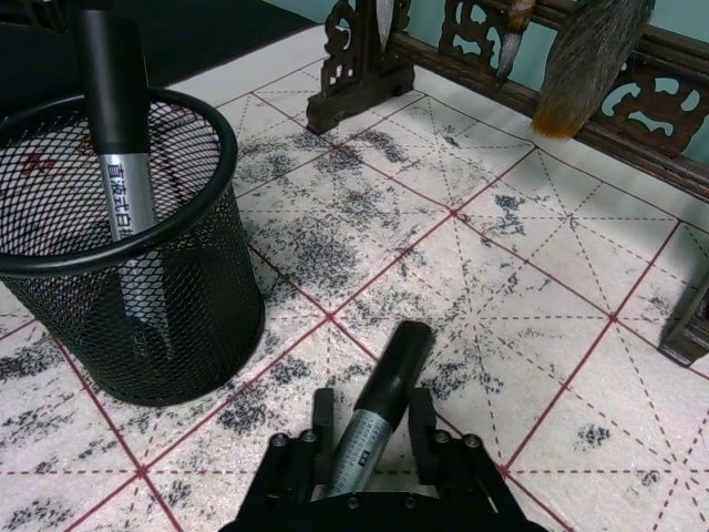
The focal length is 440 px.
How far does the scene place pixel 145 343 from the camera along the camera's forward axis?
151 millimetres

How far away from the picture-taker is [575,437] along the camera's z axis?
17.9 cm

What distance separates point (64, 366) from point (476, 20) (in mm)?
276

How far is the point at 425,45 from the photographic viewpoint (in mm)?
271

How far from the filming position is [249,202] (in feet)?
0.864

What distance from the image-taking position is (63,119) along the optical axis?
0.168 m

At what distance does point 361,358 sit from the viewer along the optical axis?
20.0cm

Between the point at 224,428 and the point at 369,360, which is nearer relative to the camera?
the point at 224,428

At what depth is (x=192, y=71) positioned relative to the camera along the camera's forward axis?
0.365 meters

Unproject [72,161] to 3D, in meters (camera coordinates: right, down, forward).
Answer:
(-0.114, -0.043, 0.176)

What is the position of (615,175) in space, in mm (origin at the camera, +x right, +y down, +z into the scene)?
(176, -61, 289)

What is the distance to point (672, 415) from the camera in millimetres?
185

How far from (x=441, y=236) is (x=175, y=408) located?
161mm

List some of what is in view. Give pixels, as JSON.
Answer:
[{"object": "round black mesh pen holder", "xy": [167, 237]}]

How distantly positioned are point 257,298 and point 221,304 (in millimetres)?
39

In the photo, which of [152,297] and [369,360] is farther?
[369,360]

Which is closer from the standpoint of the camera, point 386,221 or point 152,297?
point 152,297

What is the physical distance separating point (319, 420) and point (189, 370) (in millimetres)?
56
